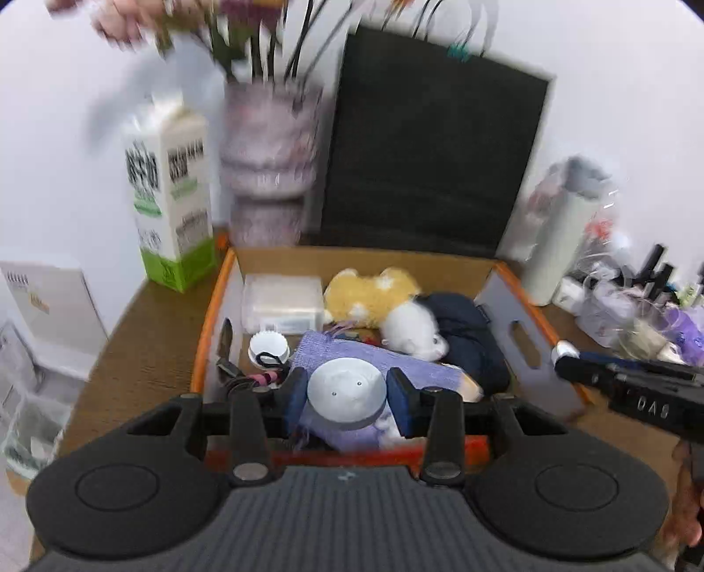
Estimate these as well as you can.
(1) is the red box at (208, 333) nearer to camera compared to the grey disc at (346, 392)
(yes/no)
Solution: no
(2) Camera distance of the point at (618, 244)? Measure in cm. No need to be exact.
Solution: The point at (618, 244) sits about 48 centimetres away.
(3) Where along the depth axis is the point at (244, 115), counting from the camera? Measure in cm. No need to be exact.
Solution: Looks like 32 centimetres.
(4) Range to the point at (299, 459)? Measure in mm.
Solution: Approximately 172 millimetres.
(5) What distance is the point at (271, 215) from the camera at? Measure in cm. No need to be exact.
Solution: Looks like 41 centimetres.
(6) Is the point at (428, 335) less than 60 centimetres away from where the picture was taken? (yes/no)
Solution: yes
